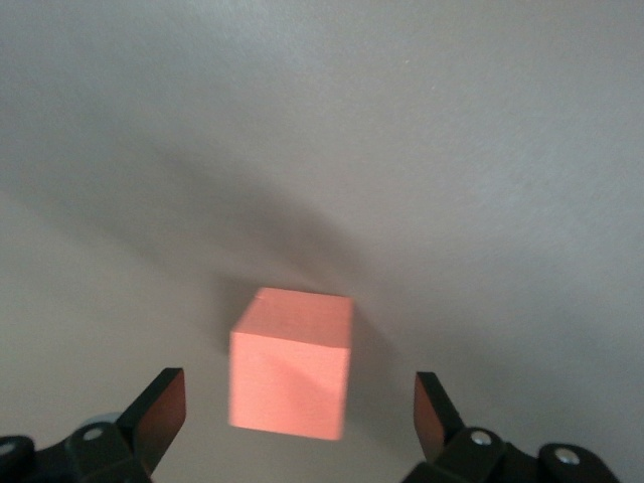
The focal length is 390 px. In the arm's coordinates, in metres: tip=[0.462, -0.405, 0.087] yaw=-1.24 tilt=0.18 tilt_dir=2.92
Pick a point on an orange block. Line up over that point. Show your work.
Orange block: at (292, 337)
Spot straight below the gripper: (307, 365)
Offset right in the picture: about -0.007 m
Offset up in the picture: about 0.013 m
Picture right, in the arm's axes = (cos(yaw), sin(yaw)) = (cos(-1.24), sin(-1.24)) = (0.325, -0.946)
Picture up, in the arm's axes = (-sin(yaw), cos(yaw)) = (0.946, 0.325)
Move = offset right * picture right + offset up * picture up = -0.007 * (0.325, -0.946) + 0.013 * (0.946, 0.325) = (0.010, 0.011) m
New position = tip + move = (0.462, -0.405) + (0.010, 0.011) = (0.472, -0.394) m
Length of the move = sqrt(0.010^2 + 0.011^2) = 0.015 m
Lined up before the move (within 0.02 m)? 0.015 < 0.02, so yes
